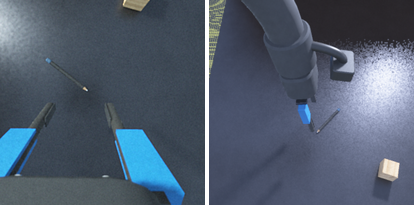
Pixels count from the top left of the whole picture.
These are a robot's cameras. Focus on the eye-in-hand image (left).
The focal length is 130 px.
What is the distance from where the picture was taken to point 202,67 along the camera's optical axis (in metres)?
0.26

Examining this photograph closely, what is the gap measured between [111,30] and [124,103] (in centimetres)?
13.6

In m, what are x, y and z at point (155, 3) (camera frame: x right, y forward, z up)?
(0.094, 0.226, 0.180)

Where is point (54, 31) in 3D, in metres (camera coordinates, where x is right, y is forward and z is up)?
(-0.088, 0.209, 0.129)

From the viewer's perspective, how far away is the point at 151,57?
24.2 cm

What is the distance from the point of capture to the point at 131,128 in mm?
261

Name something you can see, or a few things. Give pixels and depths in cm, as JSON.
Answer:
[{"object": "pencil", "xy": [66, 74], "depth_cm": 21.9}]

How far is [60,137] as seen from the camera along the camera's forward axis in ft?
0.81

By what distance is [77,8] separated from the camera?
208mm

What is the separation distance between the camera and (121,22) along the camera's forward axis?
223 millimetres

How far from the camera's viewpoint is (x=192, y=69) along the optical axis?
257 mm

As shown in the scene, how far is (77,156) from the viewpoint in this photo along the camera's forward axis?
257mm
